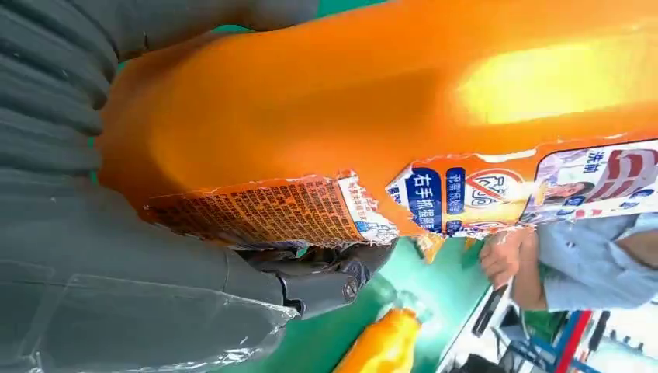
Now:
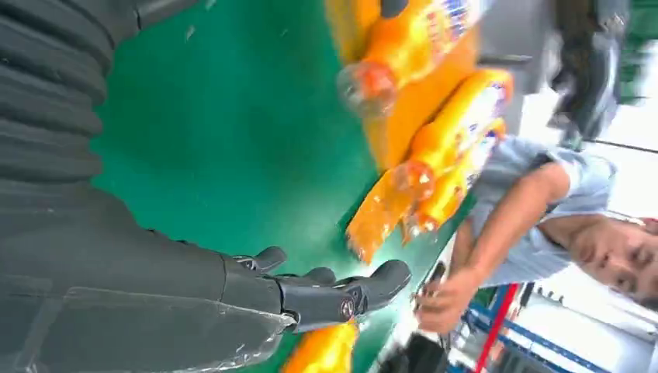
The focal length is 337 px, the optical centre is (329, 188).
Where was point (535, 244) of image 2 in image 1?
[619, 263]
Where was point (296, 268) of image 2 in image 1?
hidden
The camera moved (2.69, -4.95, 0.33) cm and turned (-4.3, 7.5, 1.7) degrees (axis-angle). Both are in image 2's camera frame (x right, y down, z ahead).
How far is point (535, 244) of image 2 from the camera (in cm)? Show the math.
Same point in image 1: (619, 263)
Lens distortion: small
Corrected for the turn = (619, 263) rotated by (4.3, -7.5, -1.7) degrees = (548, 224)
Disparity in y = 224 - 244 = -20 px
Pixels from centre = 224 - 188 = 36 px
Depth = (focal length * move down - pixels from centre * move ahead) / disparity = (337 * (-4.95) - 36 * 0.33) / (-20) = (-1668.15 - 11.88) / (-20) = -1680.03 / (-20) = 84.0 cm
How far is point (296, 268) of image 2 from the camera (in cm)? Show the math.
Same point in image 1: hidden, so can't triangulate
Estimated depth ~ 41.2 cm
